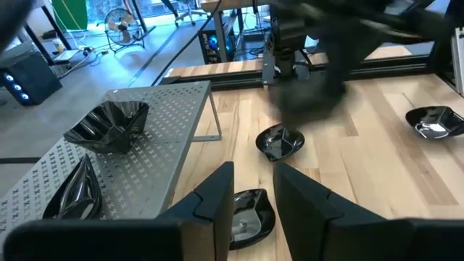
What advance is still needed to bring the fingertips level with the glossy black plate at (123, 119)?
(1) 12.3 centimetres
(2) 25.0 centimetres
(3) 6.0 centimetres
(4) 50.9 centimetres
2
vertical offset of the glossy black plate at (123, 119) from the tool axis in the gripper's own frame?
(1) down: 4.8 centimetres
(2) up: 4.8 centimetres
1
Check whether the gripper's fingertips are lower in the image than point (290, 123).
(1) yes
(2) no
1
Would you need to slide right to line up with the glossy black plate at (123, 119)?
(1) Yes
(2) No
2
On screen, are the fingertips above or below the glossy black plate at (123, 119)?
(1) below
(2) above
1
